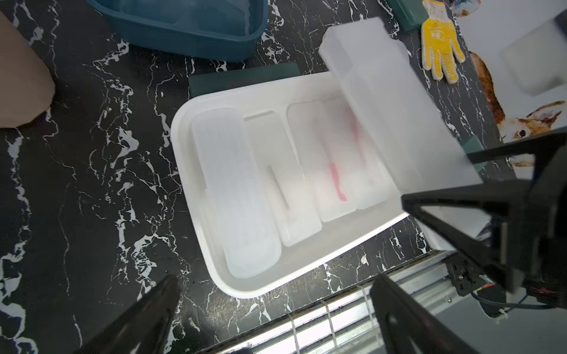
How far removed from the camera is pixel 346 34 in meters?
0.200

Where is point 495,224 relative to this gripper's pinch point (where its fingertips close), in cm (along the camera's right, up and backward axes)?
(12.6, 2.2, -2.0)

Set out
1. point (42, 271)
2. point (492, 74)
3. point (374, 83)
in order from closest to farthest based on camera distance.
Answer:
point (374, 83) < point (42, 271) < point (492, 74)

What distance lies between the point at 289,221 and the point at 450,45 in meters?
0.643

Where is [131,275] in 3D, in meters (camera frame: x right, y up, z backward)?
(-0.192, -0.128, -0.262)

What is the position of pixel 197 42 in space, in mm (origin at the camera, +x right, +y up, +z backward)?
(-120, 181, -297)

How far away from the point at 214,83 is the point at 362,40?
220 millimetres

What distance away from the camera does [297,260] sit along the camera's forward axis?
10.35 inches

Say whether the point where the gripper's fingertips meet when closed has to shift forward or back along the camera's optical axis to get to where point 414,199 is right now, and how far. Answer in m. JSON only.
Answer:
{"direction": "forward", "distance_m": 0.067}

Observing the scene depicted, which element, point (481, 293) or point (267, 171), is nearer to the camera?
point (267, 171)

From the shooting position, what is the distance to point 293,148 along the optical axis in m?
0.339

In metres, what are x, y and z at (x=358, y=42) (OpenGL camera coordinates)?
(0.084, 0.125, -0.205)

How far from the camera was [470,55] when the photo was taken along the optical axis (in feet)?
2.052

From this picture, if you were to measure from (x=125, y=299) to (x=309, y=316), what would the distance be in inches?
10.10

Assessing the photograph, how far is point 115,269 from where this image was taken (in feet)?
0.849

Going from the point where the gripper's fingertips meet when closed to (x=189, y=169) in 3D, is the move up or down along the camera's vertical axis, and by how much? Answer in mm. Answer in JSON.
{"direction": "up", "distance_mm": 54}

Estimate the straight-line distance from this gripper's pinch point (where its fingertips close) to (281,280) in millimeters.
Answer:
158

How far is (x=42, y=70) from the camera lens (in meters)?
0.254

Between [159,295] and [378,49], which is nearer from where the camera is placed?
[159,295]

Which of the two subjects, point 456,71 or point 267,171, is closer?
point 267,171

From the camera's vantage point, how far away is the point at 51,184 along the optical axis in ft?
0.846

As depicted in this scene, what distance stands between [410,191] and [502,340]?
0.501 m

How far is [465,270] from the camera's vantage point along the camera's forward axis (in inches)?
15.47

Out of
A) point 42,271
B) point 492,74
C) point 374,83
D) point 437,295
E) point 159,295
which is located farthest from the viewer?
point 492,74

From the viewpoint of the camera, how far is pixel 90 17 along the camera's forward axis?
0.311 metres

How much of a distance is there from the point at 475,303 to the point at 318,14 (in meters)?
0.657

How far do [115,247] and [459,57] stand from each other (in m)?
0.853
